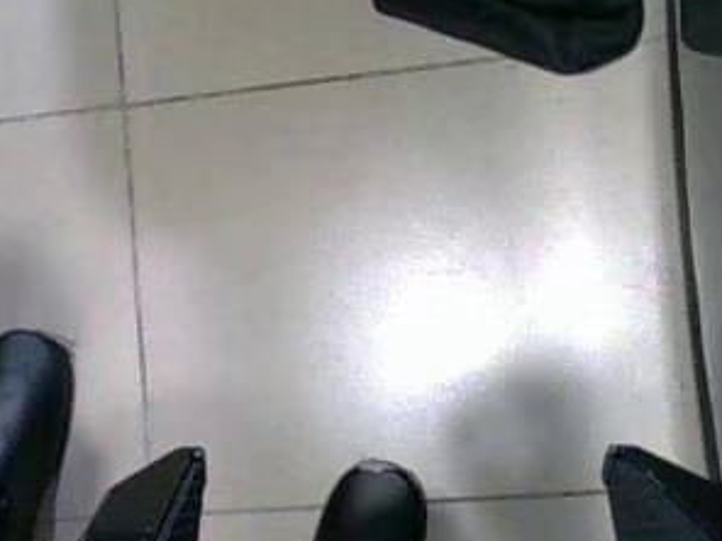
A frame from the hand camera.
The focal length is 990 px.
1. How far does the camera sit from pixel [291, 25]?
689 millimetres
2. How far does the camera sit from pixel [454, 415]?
648 millimetres
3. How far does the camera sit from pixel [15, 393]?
658 millimetres
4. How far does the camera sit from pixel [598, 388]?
638 millimetres
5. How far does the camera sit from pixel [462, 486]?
642 millimetres
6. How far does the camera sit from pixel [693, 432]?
628 millimetres
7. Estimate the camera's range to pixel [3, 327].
692 millimetres
